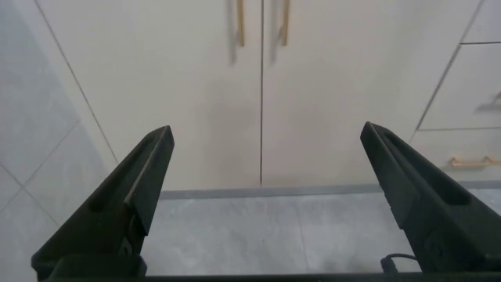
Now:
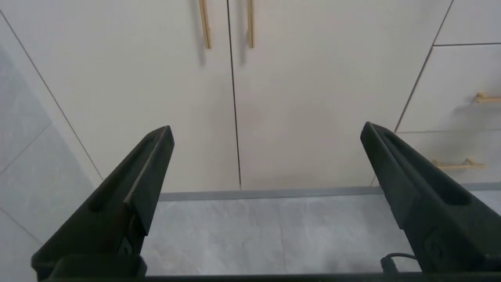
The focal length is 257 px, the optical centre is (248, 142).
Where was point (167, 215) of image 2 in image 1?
[187, 213]
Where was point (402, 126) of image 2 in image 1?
[425, 124]
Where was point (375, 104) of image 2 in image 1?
[399, 102]
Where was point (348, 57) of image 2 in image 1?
[377, 55]
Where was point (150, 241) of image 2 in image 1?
[171, 238]
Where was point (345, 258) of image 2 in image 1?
[366, 254]
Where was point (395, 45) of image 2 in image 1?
[424, 43]
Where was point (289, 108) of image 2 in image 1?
[315, 106]
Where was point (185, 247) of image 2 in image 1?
[206, 245]
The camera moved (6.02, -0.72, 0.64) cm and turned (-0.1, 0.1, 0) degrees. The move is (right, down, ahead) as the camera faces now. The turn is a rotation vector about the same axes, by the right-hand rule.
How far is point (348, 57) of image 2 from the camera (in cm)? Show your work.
Same point in image 1: (377, 55)
Lens distortion: small
Without the rotation = (377, 55) rotated by (0.1, -0.1, 0) degrees = (377, 55)
Disparity in x = 377 - 348 = 29 px
Pixels from centre = 377 - 248 = 129 px
Depth = (focal length * move right - pixels from centre * move ahead) / disparity = (257 * 6.02 - 129 * 0.64) / 29 = (1547.14 - 82.56) / 29 = 1464.58 / 29 = 50.5 cm
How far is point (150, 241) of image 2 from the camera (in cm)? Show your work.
Same point in image 1: (171, 238)
Lens distortion: small
Without the rotation = (171, 238) rotated by (0.1, -0.1, 0) degrees = (171, 238)
Disparity in x = 171 - 150 = 21 px
Pixels from centre = 171 - 248 = -77 px
Depth = (focal length * move right - pixels from centre * move ahead) / disparity = (257 * 6.02 - (-77) * 0.64) / 21 = (1547.14 - (-49.28)) / 21 = 1596.42 / 21 = 76.0 cm
